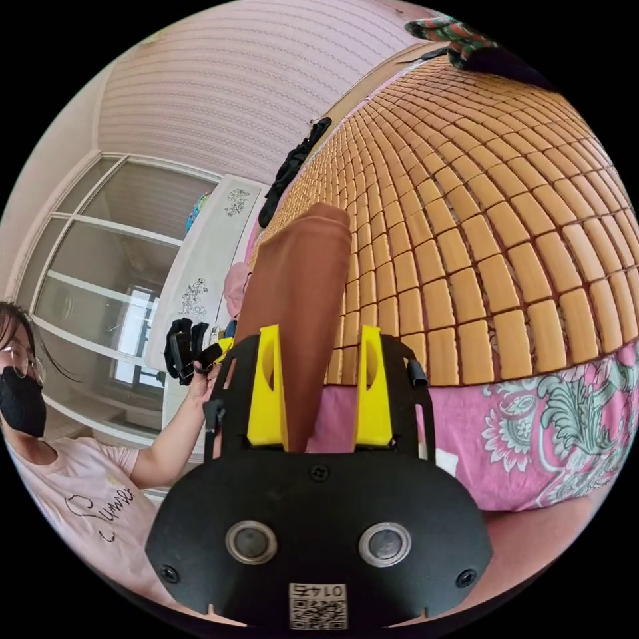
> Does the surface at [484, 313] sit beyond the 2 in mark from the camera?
yes
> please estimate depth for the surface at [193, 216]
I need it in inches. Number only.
57.0
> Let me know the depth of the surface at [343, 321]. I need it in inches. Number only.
8.8
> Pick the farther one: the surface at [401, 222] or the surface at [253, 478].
surface at [401, 222]
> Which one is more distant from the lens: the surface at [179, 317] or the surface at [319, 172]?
surface at [179, 317]
